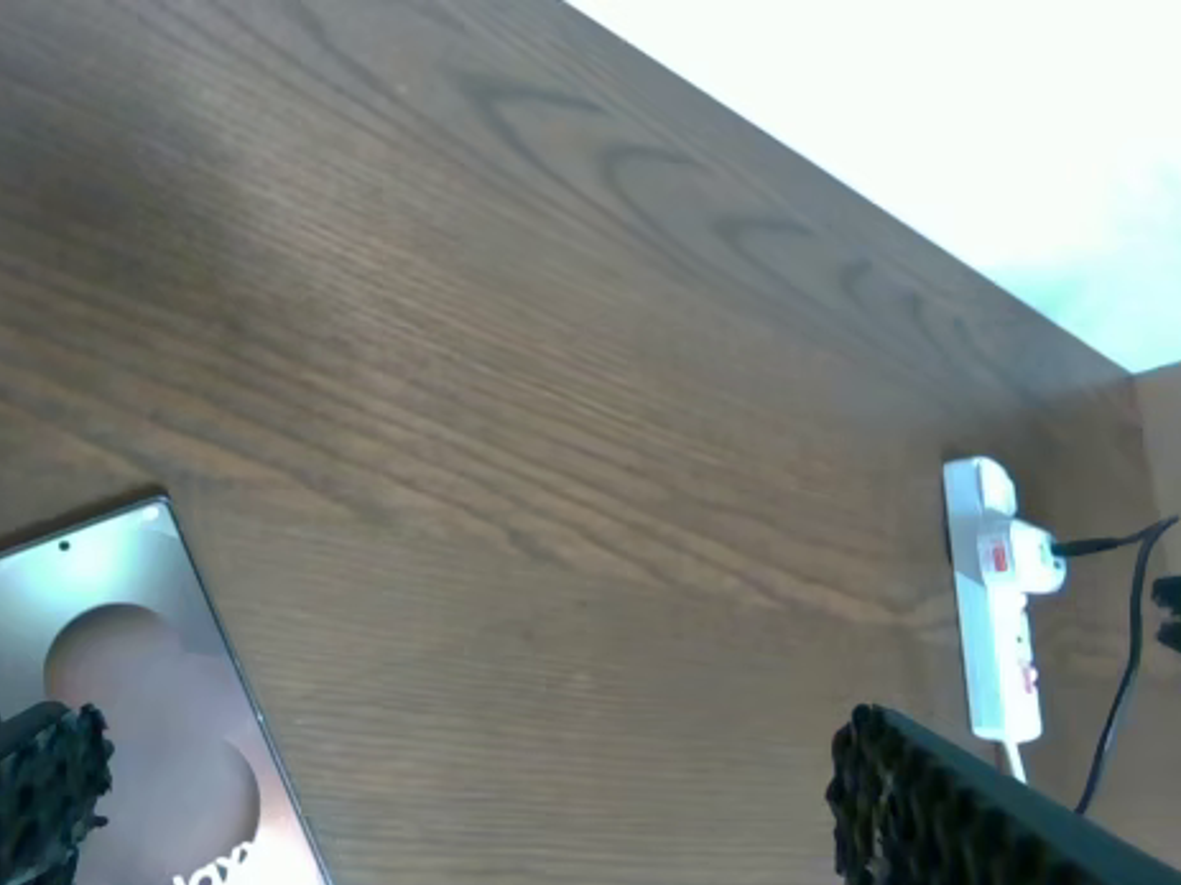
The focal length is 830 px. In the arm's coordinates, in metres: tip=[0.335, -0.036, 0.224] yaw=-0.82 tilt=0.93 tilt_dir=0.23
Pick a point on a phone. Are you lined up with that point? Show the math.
Phone: pixel (88, 621)
Going straight down, the gripper lands at: (82, 729)
Gap right in the image: about -0.005 m
Gap up in the image: about 0.035 m
Image right, in the arm's axes = (cos(yaw), sin(yaw)) = (cos(-0.82), sin(-0.82)) = (0.682, -0.731)
Image up, in the arm's axes = (-sin(yaw), cos(yaw)) = (0.731, 0.682)
Move = gap right * image right + gap up * image up = -0.005 * (0.682, -0.731) + 0.035 * (0.731, 0.682) = (0.022, 0.028) m
Goal = tip + move = (0.335, -0.036) + (0.022, 0.028) = (0.357, -0.008) m
Distance to move = sqrt(0.022^2 + 0.028^2) = 0.036 m
Lined up (within 0.02 m)? 0.036 >= 0.02, so no
